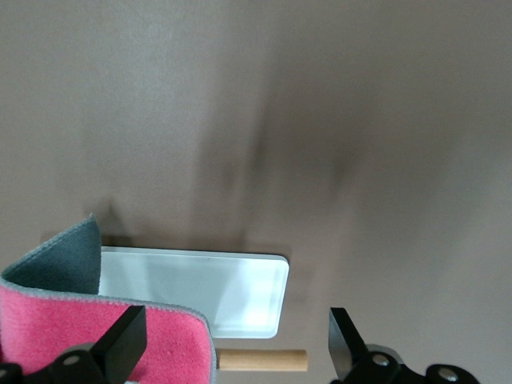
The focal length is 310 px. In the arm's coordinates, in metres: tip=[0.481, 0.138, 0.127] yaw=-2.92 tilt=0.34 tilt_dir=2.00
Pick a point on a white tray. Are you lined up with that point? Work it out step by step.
White tray: pixel (235, 288)
Going straight down, the gripper lands at: (236, 205)
Error right in the picture ≈ -0.005 m
Error up in the picture ≈ -0.091 m
Picture right, in the arm's axes = (cos(yaw), sin(yaw)) = (cos(-2.92), sin(-2.92)) = (-0.976, -0.220)
Picture up, in the arm's axes = (-sin(yaw), cos(yaw)) = (0.220, -0.976)
Move = error right · picture right + error up · picture up = -0.005 · (-0.976, -0.220) + (-0.091) · (0.220, -0.976) = (-0.015, 0.090) m
New position = tip + move = (0.481, 0.138) + (-0.015, 0.090) = (0.466, 0.228) m
Distance to move = √((-0.015)² + 0.090²) = 0.091 m
Lined up (within 0.02 m)? 0.091 ≥ 0.02, so no
